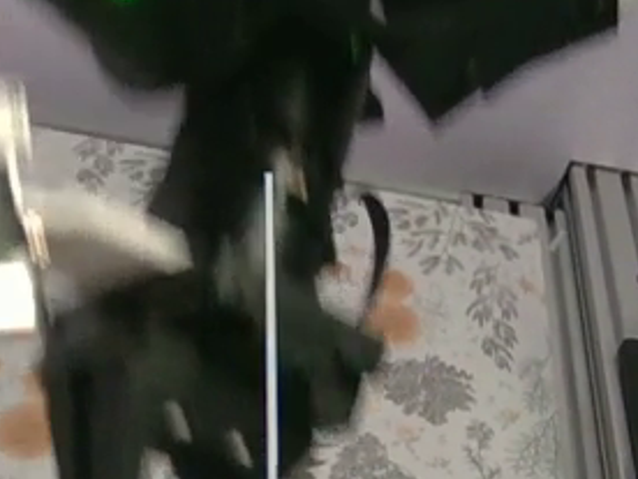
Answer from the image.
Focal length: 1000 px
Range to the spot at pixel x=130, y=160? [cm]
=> 76.9 cm.
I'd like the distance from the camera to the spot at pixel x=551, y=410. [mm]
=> 642 mm.
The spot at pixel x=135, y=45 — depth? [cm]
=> 27.6 cm.
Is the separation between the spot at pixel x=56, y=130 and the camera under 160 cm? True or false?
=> True.
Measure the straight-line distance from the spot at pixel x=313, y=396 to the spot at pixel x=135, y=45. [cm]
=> 10.7 cm.
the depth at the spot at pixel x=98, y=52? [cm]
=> 28.1 cm.
